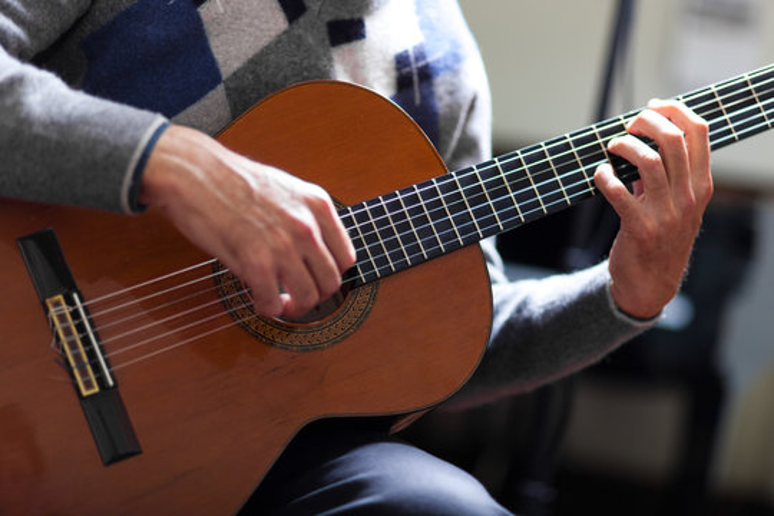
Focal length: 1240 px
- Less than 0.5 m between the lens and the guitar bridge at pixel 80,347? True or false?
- False
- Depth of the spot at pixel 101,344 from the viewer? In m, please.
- 0.968 m
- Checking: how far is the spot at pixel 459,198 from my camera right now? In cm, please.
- 103.4 cm
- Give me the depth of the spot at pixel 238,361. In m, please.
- 0.992 m
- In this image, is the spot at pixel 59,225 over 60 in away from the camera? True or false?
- False
